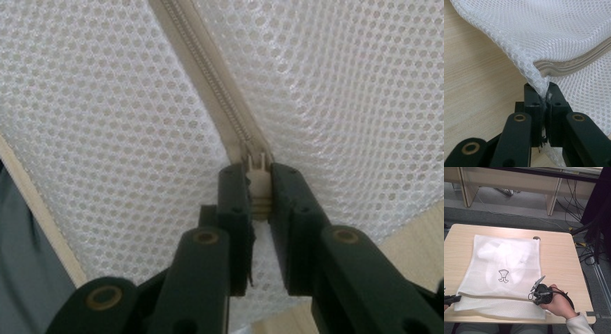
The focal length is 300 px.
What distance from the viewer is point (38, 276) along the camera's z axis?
0.177 metres

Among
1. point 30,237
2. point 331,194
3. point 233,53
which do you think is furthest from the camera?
point 30,237

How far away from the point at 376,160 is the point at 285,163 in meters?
0.051

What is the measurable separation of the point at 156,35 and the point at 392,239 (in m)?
0.125

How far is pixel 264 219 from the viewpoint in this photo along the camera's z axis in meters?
0.093

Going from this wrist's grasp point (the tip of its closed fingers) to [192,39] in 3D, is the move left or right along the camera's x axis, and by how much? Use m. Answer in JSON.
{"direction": "left", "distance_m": 0.020}

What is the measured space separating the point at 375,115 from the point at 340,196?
3.7cm

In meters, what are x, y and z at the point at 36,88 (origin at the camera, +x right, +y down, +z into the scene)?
(-0.059, -0.025, 0.096)

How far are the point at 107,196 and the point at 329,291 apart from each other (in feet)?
0.292

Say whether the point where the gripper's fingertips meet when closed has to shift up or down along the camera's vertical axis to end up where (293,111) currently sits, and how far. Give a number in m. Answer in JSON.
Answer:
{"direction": "up", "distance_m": 0.026}

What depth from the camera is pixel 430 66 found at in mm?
122

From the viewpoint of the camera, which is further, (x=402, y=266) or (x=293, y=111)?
(x=402, y=266)

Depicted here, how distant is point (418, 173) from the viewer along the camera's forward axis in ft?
0.401

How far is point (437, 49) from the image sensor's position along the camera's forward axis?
0.121 meters

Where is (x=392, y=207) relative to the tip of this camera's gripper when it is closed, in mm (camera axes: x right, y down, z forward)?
(60, 11, 11)

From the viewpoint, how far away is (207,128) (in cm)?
9.4

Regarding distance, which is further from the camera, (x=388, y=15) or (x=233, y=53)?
(x=388, y=15)

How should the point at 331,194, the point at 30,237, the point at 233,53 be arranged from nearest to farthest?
the point at 233,53 → the point at 331,194 → the point at 30,237

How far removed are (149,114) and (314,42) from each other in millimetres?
69

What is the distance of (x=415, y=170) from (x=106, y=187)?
12.5 cm

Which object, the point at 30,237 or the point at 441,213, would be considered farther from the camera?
the point at 30,237

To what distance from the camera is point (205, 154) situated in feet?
0.310

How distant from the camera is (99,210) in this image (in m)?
0.121

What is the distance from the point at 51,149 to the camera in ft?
0.386

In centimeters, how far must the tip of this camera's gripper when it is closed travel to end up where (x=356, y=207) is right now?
4.6

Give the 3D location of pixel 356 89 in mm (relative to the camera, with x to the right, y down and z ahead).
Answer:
(55, -31, 121)

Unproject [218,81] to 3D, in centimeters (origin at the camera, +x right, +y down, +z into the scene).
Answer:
(-0.1, -2.6, 9.3)
